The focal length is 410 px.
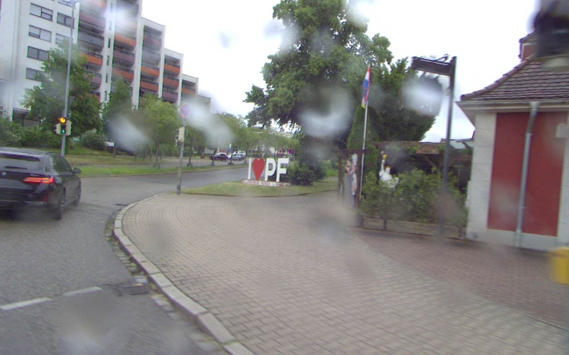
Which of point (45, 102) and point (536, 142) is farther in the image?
point (45, 102)

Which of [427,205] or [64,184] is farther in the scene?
[427,205]

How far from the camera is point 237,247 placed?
25.5 feet

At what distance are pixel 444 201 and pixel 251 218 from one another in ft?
17.6

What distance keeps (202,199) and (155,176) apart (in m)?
17.0

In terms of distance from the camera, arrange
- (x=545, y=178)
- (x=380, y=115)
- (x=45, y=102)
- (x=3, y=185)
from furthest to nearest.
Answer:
1. (x=45, y=102)
2. (x=380, y=115)
3. (x=545, y=178)
4. (x=3, y=185)

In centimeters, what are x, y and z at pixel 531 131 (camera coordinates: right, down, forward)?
(565, -101, 929)

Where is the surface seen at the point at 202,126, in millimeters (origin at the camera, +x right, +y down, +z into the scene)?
(-8279, -5009, 42138)

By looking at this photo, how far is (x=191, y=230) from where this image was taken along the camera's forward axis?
9.54 metres

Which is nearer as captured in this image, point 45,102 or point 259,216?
point 259,216

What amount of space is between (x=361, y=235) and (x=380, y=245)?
1.21m

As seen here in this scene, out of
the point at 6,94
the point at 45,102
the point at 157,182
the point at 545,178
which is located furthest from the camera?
the point at 6,94

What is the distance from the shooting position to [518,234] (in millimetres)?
9386

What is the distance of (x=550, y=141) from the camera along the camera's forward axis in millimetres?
9232

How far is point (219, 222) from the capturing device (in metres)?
10.9

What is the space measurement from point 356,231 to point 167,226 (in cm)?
472

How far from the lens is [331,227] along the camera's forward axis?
10984mm

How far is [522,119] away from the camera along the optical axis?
31.3 feet

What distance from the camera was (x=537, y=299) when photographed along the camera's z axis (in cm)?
546

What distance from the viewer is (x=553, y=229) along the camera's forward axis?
910cm

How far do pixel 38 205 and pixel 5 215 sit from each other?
1834 mm

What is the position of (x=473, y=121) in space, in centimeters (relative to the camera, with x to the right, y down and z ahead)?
(536, -153, 1158)

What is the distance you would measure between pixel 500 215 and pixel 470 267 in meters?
3.29
